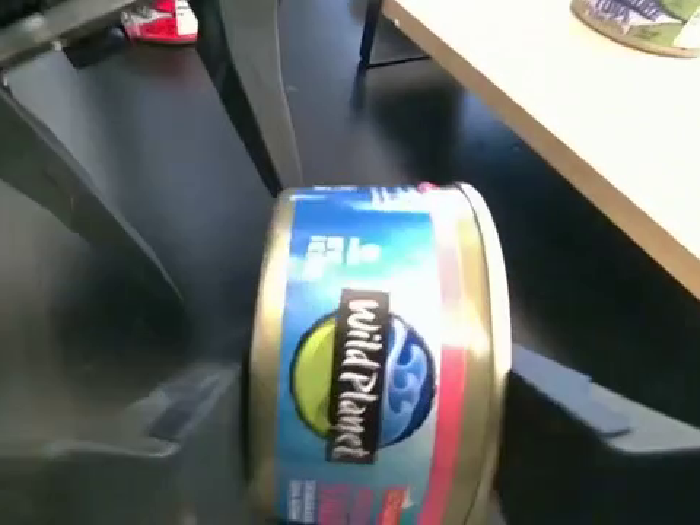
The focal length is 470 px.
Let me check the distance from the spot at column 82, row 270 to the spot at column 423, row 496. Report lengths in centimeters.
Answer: 14.5 cm
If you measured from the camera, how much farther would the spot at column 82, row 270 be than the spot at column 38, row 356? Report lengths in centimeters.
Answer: 2.3 cm
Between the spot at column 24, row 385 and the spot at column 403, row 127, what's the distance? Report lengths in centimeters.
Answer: 20.6 cm
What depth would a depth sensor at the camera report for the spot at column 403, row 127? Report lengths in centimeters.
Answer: 25.6 cm
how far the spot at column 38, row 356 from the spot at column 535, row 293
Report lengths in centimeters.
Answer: 18.3 cm
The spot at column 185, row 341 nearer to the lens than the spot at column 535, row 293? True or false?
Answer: true
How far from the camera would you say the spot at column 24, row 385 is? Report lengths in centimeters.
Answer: 13.8 cm
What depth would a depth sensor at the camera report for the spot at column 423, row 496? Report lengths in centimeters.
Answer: 8.3 cm
